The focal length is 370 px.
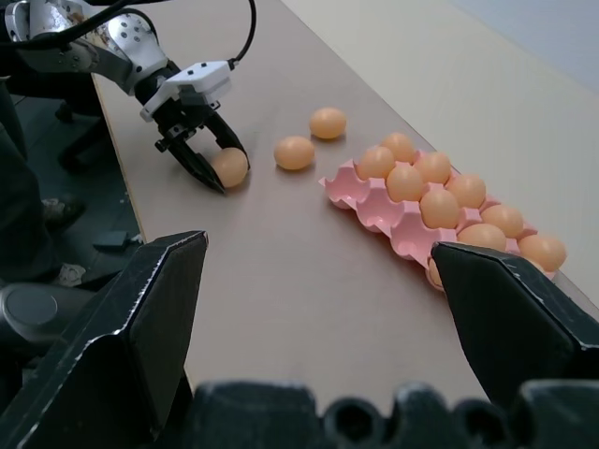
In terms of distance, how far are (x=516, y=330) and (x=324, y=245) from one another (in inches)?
12.10

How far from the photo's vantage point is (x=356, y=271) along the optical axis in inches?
14.14

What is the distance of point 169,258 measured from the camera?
0.239 ft

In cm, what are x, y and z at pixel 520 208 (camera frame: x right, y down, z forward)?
(27.1, -1.8, 44.0)

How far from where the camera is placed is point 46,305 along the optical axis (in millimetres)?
444

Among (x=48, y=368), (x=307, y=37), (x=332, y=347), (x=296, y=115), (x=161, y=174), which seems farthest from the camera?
(x=307, y=37)

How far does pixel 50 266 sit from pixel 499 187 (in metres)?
1.095

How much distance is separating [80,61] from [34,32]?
1.52 inches

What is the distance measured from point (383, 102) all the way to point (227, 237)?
0.332m

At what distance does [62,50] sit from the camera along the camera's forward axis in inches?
12.90

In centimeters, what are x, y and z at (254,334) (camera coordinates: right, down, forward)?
(-3.3, 9.3, 31.1)

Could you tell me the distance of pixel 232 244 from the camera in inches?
14.39

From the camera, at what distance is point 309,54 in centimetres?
62.3

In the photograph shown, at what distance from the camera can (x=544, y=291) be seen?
6.6 centimetres

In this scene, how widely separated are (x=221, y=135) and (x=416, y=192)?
21.8cm

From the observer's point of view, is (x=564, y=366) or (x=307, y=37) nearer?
(x=564, y=366)

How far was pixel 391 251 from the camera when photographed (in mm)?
380

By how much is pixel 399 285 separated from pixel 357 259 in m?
0.047

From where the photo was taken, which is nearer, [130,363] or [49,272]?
[130,363]

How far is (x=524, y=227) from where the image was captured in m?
0.373

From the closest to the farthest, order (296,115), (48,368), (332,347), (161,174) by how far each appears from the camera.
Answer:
(48,368)
(332,347)
(161,174)
(296,115)

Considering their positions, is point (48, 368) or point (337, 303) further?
point (337, 303)

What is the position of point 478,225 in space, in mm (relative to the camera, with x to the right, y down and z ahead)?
(179, 3, 358)
